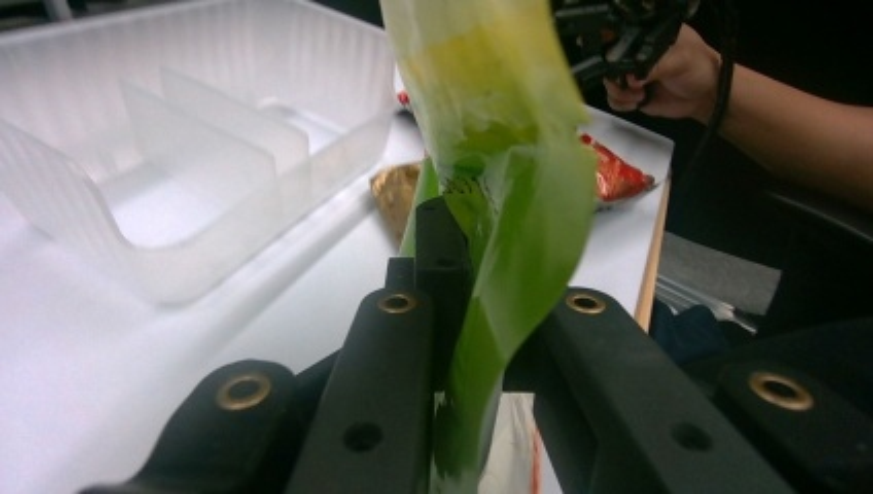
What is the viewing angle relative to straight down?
48°
